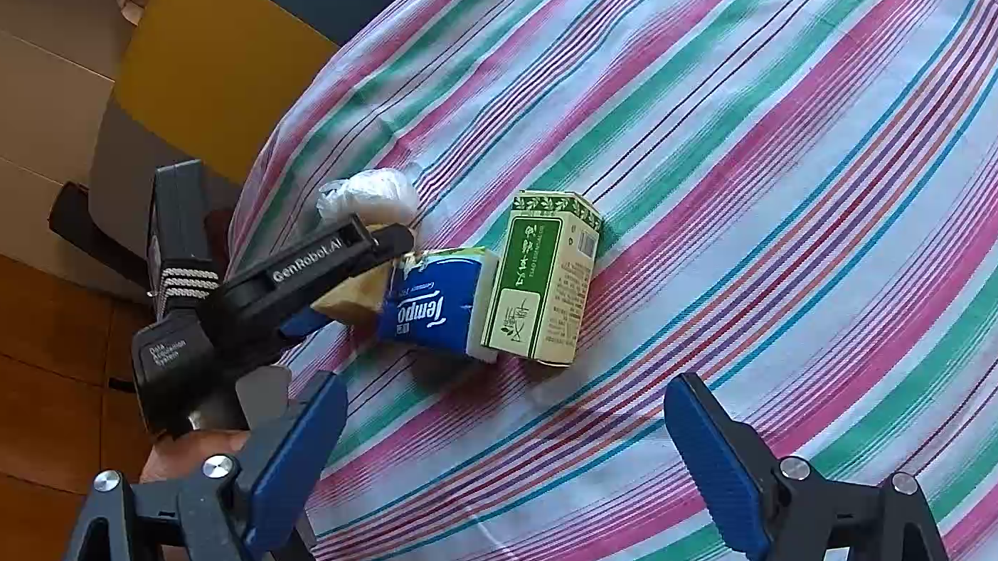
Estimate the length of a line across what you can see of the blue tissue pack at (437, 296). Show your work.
Real span ≈ 5.3 cm
Edges: (436, 351), (438, 251)
Span in pixels = √((438 − 436)² + (351 − 251)²) = 100 px
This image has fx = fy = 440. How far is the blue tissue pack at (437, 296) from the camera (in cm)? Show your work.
Depth = focal length × real span ÷ span in pixels = 440 × 5.3 ÷ 100 = 23.3 cm
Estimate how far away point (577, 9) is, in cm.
25.8
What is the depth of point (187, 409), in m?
0.134
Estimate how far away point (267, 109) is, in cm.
77.0
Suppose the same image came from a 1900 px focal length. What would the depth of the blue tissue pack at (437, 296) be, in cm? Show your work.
Depth = focal length × real span ÷ span in pixels = 1900 × 5.3 ÷ 100 = 100.7 cm
